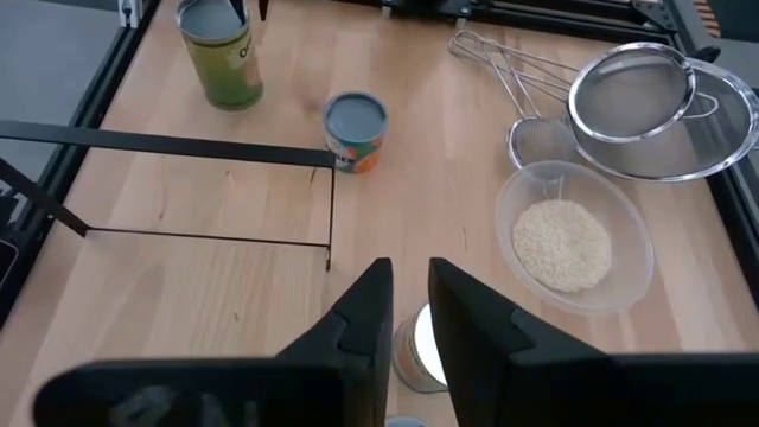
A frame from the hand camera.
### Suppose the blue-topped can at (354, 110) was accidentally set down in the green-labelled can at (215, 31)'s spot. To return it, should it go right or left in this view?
Right.

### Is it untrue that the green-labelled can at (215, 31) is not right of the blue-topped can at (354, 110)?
No.

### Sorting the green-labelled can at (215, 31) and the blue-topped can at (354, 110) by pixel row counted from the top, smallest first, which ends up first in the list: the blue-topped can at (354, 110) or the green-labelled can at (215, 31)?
The green-labelled can.

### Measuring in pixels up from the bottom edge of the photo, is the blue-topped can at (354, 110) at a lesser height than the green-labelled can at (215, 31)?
Yes.

